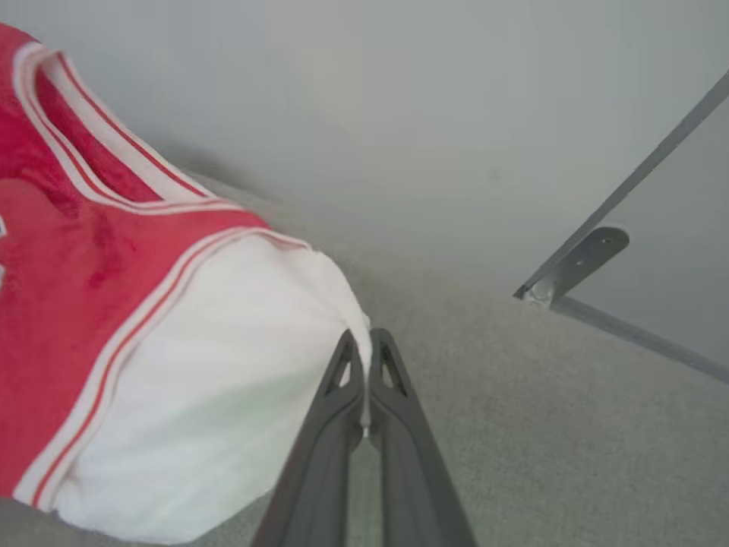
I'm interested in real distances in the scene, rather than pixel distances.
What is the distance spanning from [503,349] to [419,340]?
2.03 inches

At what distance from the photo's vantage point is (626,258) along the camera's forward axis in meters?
0.380

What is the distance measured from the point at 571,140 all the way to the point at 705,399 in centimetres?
20.8

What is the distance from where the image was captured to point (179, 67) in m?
0.395

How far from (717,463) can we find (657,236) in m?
0.233

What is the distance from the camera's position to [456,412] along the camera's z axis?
19.5 centimetres

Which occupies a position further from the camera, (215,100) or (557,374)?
(215,100)

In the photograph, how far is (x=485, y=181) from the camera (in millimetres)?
362

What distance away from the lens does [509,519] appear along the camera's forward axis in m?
0.164

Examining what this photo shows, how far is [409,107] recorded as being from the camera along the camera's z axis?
0.338 m

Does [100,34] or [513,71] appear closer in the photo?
[513,71]

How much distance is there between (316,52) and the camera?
0.334 m

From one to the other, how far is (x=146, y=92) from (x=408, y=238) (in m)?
0.345

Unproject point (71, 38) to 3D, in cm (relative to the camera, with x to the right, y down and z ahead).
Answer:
(-32.3, -26.0, 41.4)

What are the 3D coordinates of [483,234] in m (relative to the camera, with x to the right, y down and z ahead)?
(0.128, -0.042, 0.408)

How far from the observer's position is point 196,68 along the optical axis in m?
0.390

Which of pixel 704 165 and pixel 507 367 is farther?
pixel 704 165

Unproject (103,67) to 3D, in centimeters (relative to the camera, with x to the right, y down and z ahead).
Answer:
(-29.7, -23.4, 43.1)

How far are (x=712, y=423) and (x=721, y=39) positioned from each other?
233mm

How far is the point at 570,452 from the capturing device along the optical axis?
7.29 inches

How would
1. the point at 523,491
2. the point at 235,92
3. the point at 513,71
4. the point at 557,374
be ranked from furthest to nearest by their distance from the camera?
1. the point at 235,92
2. the point at 513,71
3. the point at 557,374
4. the point at 523,491

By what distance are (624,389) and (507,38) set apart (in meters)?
0.247

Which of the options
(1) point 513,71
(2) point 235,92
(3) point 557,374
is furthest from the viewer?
(2) point 235,92
